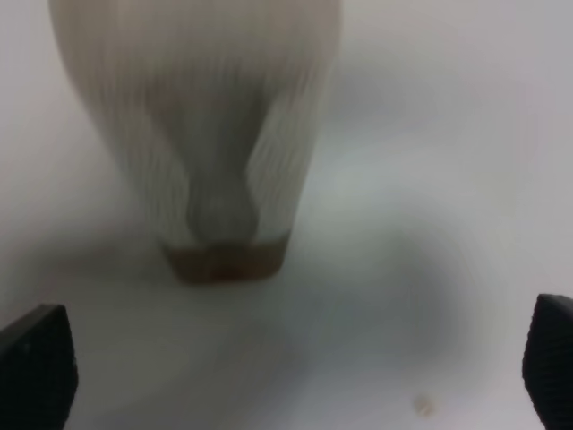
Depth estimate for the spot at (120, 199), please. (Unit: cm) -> 19.1 cm
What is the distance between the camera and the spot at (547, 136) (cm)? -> 22.8 cm
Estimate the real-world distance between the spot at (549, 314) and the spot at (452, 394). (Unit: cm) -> 7.8 cm
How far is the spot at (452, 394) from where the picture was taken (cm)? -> 18.0 cm
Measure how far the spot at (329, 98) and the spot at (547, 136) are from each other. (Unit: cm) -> 9.3 cm
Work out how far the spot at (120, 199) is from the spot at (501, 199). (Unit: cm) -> 14.4 cm
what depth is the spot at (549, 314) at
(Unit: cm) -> 11.2 cm
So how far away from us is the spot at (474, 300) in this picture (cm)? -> 19.5 cm
